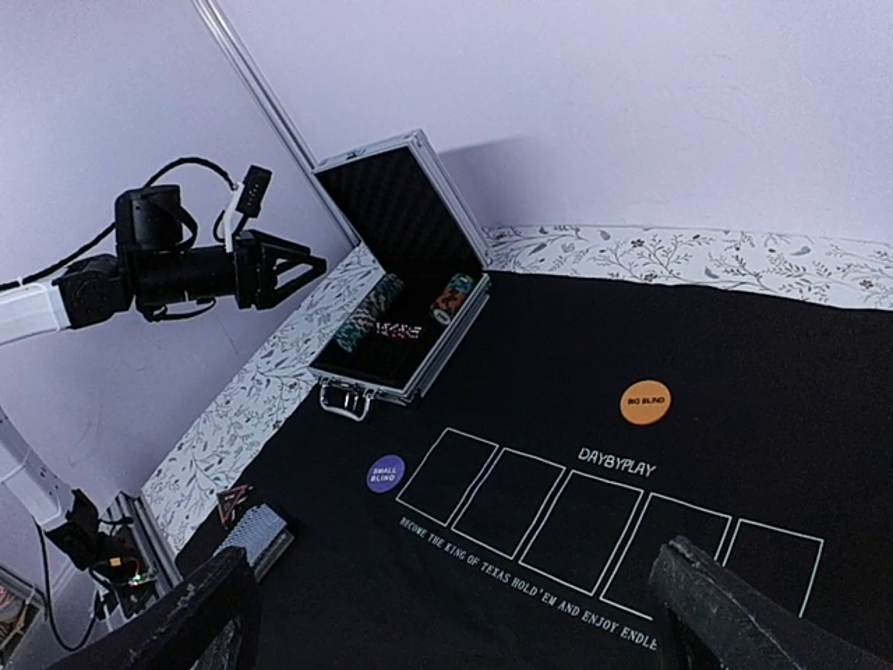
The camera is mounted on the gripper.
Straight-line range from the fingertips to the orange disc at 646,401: 36.5 centimeters.
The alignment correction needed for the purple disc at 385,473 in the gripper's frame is 6.7 centimeters to the left and 25.8 centimeters down.
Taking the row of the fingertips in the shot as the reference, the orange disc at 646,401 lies above it.
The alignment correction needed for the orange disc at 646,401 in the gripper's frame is 18.2 centimeters to the right and 14.5 centimeters down.
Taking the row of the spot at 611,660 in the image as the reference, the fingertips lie above it.
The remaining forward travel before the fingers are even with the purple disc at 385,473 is 31.8 centimeters.
